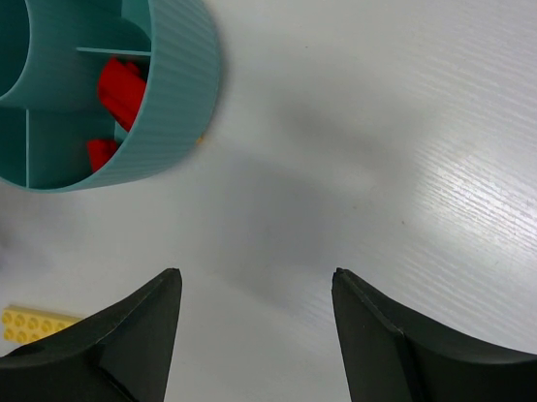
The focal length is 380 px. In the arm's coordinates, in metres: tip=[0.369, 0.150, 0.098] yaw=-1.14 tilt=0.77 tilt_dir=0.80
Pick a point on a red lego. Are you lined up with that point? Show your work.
Red lego: at (121, 88)
Where the gripper would land if lowered vertically: (313, 230)
Offset right in the picture ≈ -0.080 m
Offset up in the picture ≈ 0.081 m
Picture right, in the arm's axes = (cos(yaw), sin(yaw)) = (cos(-1.14), sin(-1.14)) = (0.418, -0.909)
Picture up, in the arm's axes = (-sin(yaw), cos(yaw)) = (0.909, 0.418)
Move = offset right × picture right + offset up × picture up = -0.080 × (0.418, -0.909) + 0.081 × (0.909, 0.418) = (0.040, 0.107) m
Goal = tip + move = (0.369, 0.150) + (0.040, 0.107) = (0.409, 0.257) m
Distance to move = √(0.040² + 0.107²) = 0.114 m
Lined up (within 0.02 m)? 0.114 ≥ 0.02, so no
